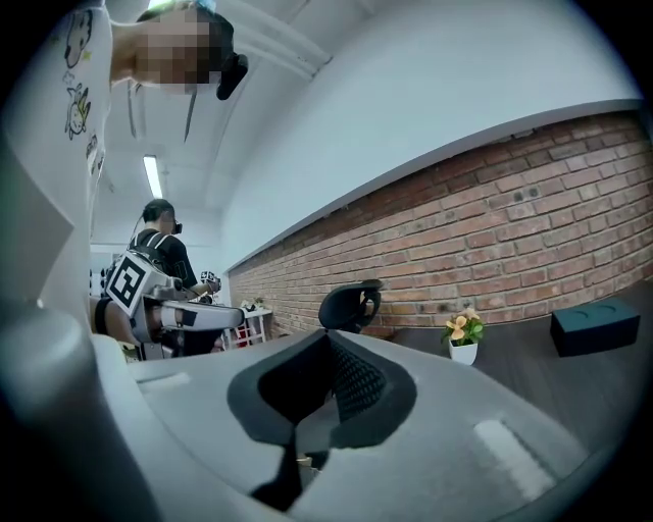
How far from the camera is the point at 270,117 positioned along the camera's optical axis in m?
1.43

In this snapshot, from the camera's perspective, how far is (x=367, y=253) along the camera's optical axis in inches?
30.36

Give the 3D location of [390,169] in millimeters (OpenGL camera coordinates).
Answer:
(247, 340, -537)

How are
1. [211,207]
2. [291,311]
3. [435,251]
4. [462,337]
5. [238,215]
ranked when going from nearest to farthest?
[462,337], [435,251], [291,311], [238,215], [211,207]

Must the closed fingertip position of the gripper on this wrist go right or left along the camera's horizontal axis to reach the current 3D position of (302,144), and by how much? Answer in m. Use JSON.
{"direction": "left", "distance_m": 0.165}

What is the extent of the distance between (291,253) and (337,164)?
2.540 ft

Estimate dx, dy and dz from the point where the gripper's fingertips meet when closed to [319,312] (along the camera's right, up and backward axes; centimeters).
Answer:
(-1.3, -10.4, -31.6)

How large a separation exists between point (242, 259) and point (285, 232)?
1152 mm

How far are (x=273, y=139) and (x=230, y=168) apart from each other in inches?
58.19

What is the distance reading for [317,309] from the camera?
1040 millimetres

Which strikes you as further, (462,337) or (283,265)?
(283,265)

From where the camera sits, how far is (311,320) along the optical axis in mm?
1081

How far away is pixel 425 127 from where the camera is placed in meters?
0.42

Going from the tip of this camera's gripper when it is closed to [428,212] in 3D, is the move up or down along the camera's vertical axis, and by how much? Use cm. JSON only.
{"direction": "up", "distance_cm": 23.5}

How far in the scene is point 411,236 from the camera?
0.61 meters

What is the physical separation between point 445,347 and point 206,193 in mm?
4007

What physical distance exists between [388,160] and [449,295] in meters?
0.58

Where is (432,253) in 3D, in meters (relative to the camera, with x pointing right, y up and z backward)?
(0.423, 0.014, -0.556)

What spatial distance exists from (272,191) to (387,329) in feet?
4.33

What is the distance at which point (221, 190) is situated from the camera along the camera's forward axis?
8.784ft

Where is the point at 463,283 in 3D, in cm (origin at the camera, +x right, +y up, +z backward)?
(51.2, -10.2, -46.8)

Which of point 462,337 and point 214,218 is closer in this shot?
point 462,337

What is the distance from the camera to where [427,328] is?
1.814ft

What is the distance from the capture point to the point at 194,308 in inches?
5.77

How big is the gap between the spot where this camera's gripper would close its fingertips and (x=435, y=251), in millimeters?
626

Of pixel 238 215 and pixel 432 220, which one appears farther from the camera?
pixel 238 215

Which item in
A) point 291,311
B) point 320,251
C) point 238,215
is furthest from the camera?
point 238,215
